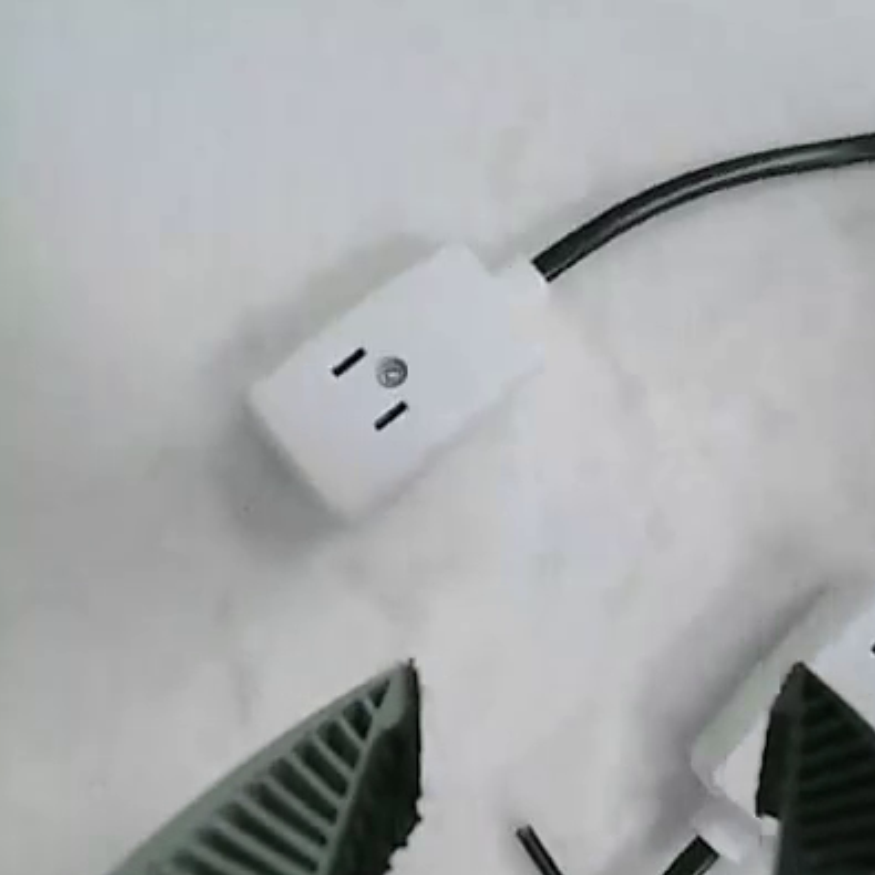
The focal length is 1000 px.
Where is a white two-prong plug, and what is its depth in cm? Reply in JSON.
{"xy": [437, 344], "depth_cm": 19.2}
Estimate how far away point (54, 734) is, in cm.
20.3
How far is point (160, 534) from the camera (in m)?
0.204
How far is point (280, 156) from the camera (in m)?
0.208
